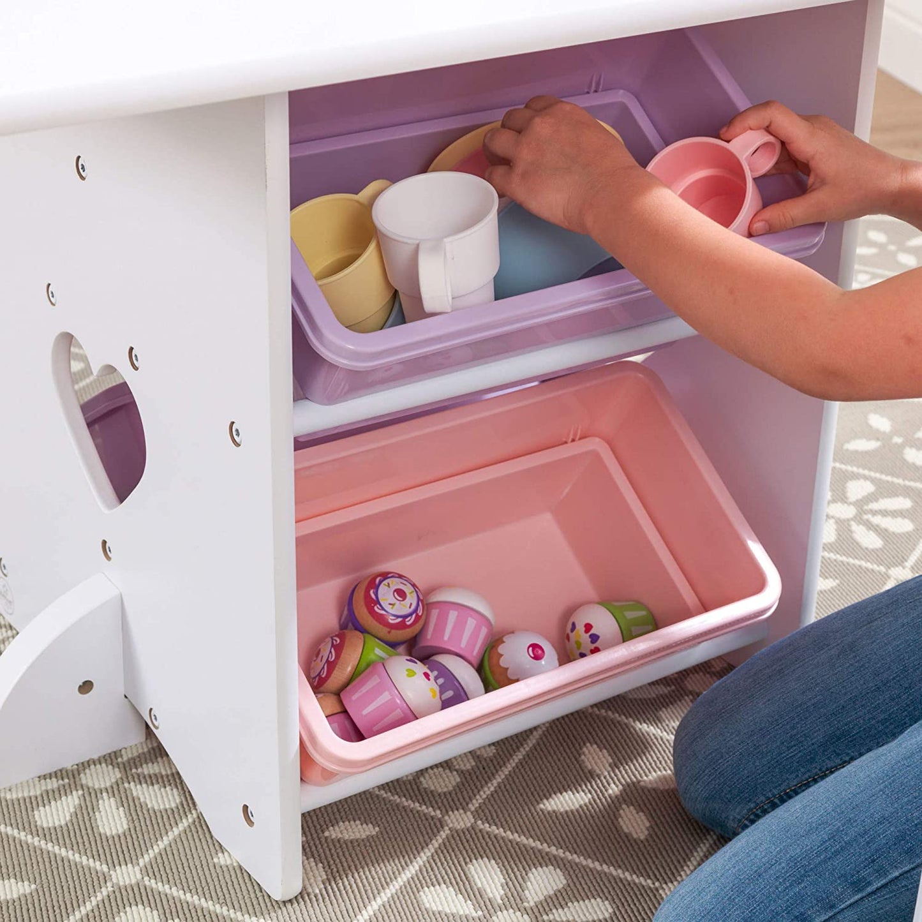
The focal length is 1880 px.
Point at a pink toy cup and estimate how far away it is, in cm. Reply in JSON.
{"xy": [719, 174], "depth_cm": 106.3}
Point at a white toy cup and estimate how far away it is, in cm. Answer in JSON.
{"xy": [439, 240], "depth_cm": 95.5}
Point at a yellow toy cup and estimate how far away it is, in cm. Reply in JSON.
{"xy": [347, 256], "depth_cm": 105.2}
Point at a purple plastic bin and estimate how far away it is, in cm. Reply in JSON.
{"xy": [433, 122], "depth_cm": 109.2}
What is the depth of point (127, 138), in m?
0.934
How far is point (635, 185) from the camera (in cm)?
96.7
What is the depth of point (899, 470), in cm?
151.4
